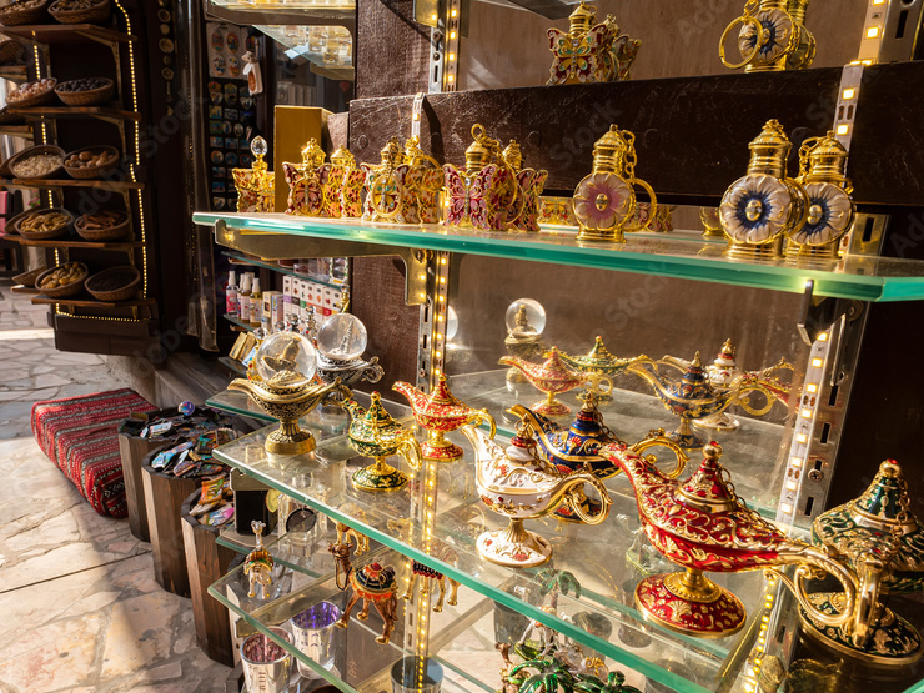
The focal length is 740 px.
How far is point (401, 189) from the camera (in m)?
0.573
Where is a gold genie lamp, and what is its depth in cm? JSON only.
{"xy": [716, 546], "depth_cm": 39.4}
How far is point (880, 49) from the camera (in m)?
0.436
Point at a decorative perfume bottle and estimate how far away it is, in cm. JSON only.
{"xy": [763, 200], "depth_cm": 38.9}
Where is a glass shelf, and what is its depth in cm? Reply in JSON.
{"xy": [614, 584], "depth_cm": 47.5}
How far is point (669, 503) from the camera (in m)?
0.414
